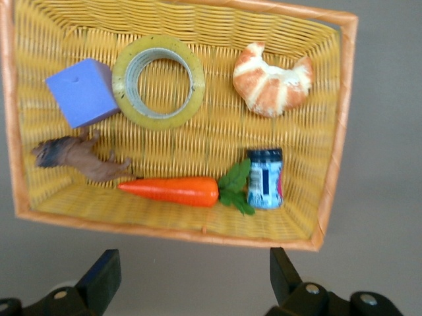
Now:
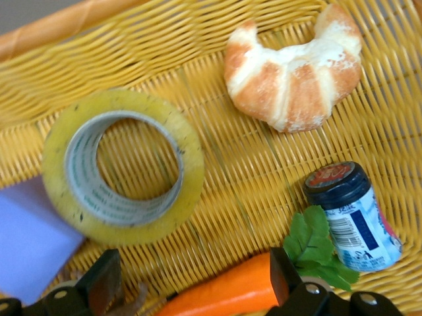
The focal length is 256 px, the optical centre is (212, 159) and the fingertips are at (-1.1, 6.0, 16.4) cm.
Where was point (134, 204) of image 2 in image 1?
[149, 109]
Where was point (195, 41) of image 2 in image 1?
[229, 37]
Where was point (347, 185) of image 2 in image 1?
[268, 153]
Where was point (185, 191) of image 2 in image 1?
[184, 111]
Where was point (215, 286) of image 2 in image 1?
[170, 182]
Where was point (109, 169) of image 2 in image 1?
[144, 84]
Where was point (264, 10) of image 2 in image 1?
[274, 41]
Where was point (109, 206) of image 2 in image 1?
[136, 101]
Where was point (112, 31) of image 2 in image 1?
[191, 10]
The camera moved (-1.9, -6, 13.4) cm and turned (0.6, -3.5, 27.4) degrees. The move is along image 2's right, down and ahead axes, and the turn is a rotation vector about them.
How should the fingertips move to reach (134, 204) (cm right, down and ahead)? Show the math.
Same point in image 1: (149, 109)
Lens distortion: small
With the camera's turn undone = (149, 109) rotated by (-0.6, 3.5, -27.4) degrees = (150, 143)
Shift in y = 143 - 204 = -61 px
Pixels from centre = 143 - 159 = -16 px
Depth = (focal length × move down - pixels from centre × move ahead) / shift = (256 × (-6) - (-16) × 13.4) / (-61) = (-1536 - (-214.4)) / (-61) = -1321.6 / (-61) = 21.7 cm
Right of the camera = (x - centre x) × depth / focal length = (134 - 212) × 21.7 / 256 = -6.6 cm
Down from the camera = (y - centre y) × depth / focal length = (204 - 159) × 21.7 / 256 = 3.8 cm
From the fingertips = (right, down, depth) - fingertips = (-6.6, 3.8, 21.7) - (-1.1, 6.0, 16.4) = (-5.5, -2.2, 5.3) cm
Between the fingers? no
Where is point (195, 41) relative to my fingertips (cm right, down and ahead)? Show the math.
Same point in image 1: (229, 37)
Lens distortion: small
With the camera's turn undone = (229, 37) rotated by (-0.6, 3.5, -27.4) degrees = (187, 42)
Shift in x = 187 - 195 = -8 px, too small to triangulate
Depth ≈ 19.0 cm
Right of the camera = (x - centre x) × depth / focal length = (195 - 212) × 19.0 / 256 = -1.3 cm
Down from the camera = (y - centre y) × depth / focal length = (41 - 159) × 19.0 / 256 = -8.8 cm
From the fingertips = (right, down, depth) - fingertips = (-1.3, -8.8, 19.0) - (-1.1, 6.0, 16.4) = (-0.2, -14.8, 2.6) cm
Between the fingers? no
